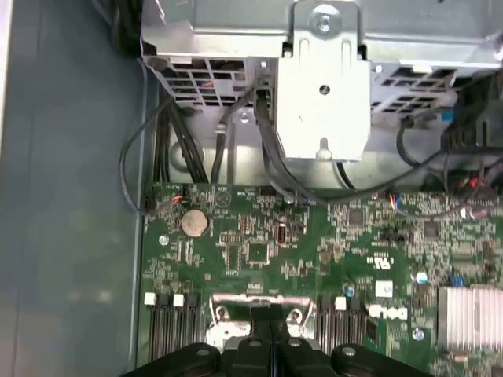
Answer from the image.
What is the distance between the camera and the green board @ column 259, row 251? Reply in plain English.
The estimated depth of the green board @ column 259, row 251 from the camera is 23.7 centimetres.
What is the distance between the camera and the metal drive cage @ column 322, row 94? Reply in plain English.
The estimated depth of the metal drive cage @ column 322, row 94 from the camera is 16.0 centimetres.
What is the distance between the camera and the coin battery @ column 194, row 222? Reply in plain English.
The estimated depth of the coin battery @ column 194, row 222 from the camera is 23.3 centimetres.
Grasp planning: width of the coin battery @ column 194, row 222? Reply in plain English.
The estimated width of the coin battery @ column 194, row 222 is 2.1 centimetres.
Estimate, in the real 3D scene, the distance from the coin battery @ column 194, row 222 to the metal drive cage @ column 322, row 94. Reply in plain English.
In the real scene, the coin battery @ column 194, row 222 and the metal drive cage @ column 322, row 94 are separated by 13.0 centimetres, point to point.
